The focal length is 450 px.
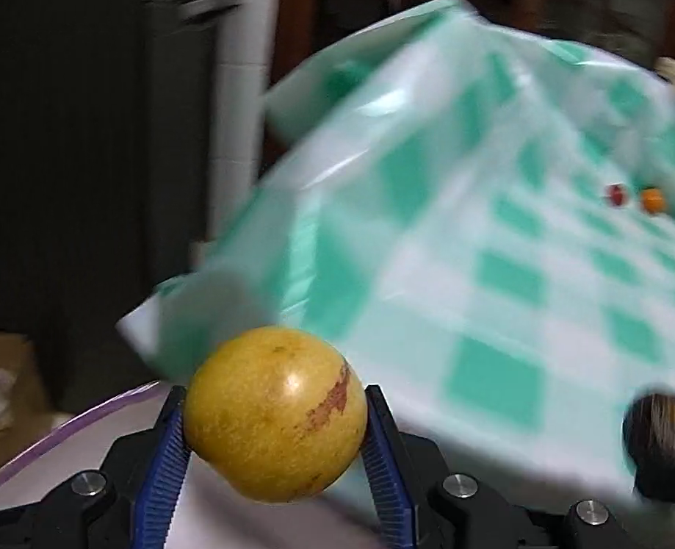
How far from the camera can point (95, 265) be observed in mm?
621

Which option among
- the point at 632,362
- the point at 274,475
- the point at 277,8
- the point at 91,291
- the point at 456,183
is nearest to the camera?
the point at 274,475

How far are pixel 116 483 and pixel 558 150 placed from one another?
0.66 metres

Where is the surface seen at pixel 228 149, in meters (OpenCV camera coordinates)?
(-0.308, -0.364, 1.245)

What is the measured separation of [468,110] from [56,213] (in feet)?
1.84

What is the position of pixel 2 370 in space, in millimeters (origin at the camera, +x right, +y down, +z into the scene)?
(-617, 177, 655)

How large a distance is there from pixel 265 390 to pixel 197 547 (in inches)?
12.15

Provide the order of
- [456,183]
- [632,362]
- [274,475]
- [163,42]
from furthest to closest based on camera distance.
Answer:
[163,42] > [456,183] > [632,362] > [274,475]

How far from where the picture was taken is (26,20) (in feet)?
1.28

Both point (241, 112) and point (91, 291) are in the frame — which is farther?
point (241, 112)

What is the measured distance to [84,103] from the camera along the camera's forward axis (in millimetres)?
475

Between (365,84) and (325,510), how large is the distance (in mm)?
300

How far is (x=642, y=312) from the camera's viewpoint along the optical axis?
34.1 centimetres

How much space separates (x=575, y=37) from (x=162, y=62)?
1.54m

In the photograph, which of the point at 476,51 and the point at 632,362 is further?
the point at 476,51

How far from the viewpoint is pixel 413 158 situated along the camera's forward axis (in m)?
0.32

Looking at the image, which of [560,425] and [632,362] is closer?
[560,425]

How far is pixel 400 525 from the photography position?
7.6 cm

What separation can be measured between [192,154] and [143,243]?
15.0cm

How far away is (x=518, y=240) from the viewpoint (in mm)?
381

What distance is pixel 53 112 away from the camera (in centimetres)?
47.3

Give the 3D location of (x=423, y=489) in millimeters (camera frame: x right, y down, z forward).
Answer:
(19, 43, 83)

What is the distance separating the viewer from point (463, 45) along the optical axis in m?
0.36
